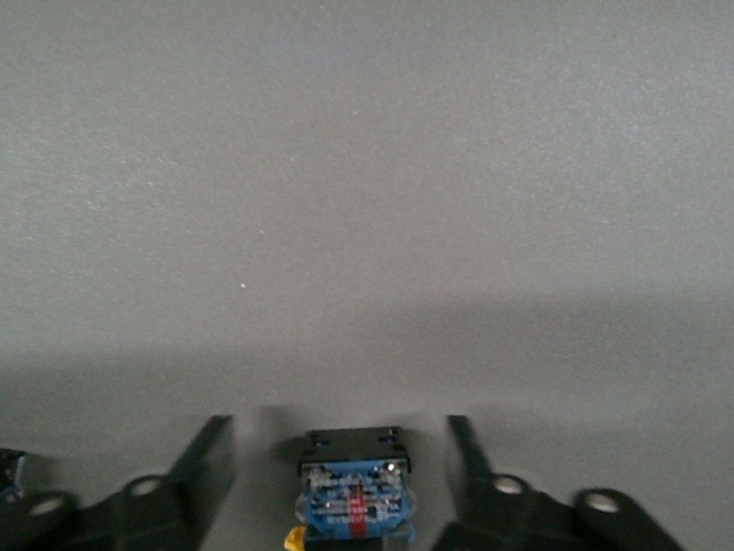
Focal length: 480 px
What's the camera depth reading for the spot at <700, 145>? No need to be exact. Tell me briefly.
Around 0.17 metres.

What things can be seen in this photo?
A plain grey surface, two black gripper jaws with metal screws, a small black and clear part with blue, red and yellow on it, and part of another dark object at the left edge.

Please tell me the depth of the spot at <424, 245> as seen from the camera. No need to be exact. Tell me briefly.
About 0.17 metres.

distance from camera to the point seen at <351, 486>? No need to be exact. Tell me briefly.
That's 0.15 metres.

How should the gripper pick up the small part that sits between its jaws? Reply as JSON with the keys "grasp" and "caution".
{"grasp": "Close both jaws gently on the left and right sides of the part.", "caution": "Use light force, since its clear casing and inner parts may be delicate."}

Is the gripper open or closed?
The gripper is open, with its two jaws apart.

